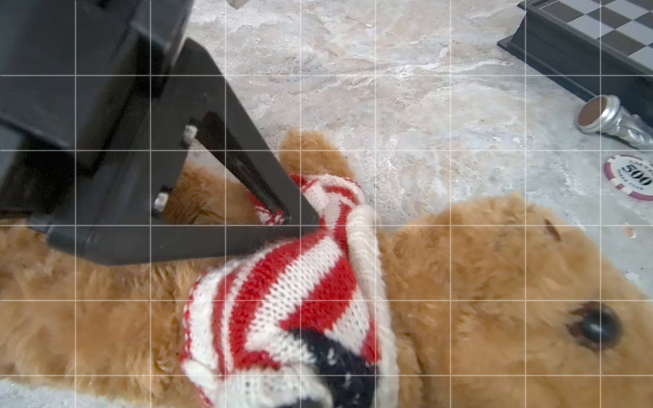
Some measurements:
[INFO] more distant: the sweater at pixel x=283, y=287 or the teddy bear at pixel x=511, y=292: The teddy bear
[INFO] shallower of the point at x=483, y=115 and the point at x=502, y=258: The point at x=502, y=258
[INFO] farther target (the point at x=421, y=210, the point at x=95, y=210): The point at x=421, y=210
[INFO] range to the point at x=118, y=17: 6.1 cm
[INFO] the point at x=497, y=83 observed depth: 34.3 cm
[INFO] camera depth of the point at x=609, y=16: 34.7 cm
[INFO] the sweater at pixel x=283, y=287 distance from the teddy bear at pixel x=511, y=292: 10.0 cm
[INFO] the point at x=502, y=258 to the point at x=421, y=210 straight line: 10.6 cm
